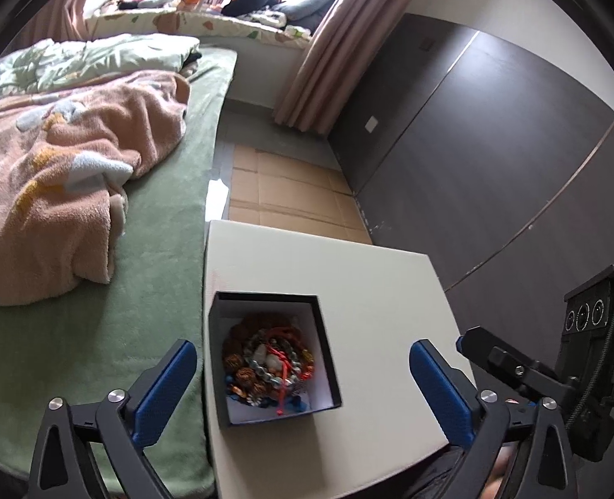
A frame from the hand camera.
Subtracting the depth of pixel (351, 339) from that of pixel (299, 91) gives 1033 mm.
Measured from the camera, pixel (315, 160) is 1489 mm away.
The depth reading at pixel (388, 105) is 1189 mm.
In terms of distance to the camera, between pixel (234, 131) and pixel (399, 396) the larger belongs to pixel (234, 131).
